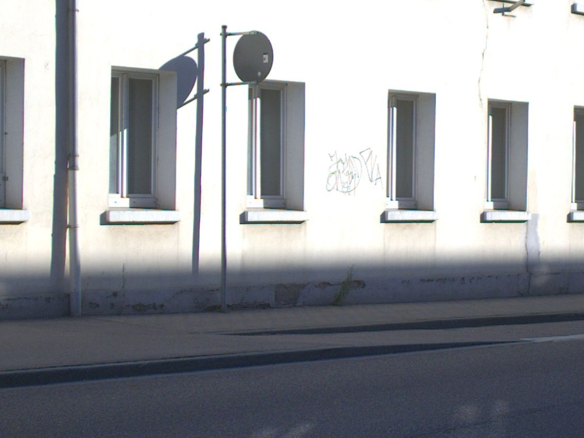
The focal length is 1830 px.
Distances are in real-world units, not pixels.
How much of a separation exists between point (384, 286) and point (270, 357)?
7531 millimetres

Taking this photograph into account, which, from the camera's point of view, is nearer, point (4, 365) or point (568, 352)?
point (4, 365)

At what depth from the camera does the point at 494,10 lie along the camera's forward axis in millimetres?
24798

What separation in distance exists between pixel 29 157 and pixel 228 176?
9.13 ft

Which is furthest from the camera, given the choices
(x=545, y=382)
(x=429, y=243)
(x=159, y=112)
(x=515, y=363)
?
(x=429, y=243)

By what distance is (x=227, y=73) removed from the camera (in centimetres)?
2084

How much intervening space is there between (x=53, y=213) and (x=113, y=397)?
5.93 meters

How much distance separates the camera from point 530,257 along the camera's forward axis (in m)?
25.6

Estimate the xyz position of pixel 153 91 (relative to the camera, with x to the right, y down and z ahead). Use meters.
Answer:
(-1.56, -1.42, 20.74)

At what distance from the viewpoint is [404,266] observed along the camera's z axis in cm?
2345

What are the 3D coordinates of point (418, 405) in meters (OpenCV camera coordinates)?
(0.93, 1.36, 13.46)

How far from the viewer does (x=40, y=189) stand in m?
18.9

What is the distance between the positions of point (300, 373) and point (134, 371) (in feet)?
5.00

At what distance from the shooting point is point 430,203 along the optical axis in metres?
24.2

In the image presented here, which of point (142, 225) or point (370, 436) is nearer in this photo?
point (370, 436)

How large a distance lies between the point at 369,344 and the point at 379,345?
1.65 feet

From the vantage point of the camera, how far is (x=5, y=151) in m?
19.0

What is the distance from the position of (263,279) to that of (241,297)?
1.98 feet

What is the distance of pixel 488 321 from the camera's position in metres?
21.5

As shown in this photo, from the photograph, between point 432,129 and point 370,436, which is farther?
point 432,129

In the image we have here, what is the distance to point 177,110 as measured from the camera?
20.6 m

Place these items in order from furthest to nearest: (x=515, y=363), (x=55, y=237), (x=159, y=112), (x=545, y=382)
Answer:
(x=159, y=112)
(x=55, y=237)
(x=515, y=363)
(x=545, y=382)

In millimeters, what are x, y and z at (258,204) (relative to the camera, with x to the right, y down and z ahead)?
(-393, -163, 21312)
